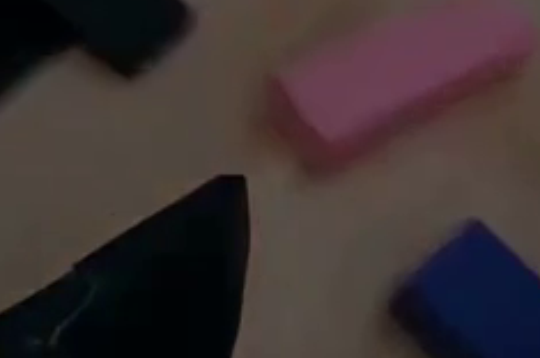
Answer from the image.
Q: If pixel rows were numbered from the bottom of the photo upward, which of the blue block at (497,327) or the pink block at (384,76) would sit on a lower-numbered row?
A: the blue block
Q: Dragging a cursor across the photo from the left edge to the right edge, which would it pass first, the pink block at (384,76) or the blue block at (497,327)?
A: the pink block
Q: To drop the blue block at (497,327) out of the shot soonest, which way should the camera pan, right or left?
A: left
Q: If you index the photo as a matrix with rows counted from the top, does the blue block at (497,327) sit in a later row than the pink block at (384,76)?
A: yes
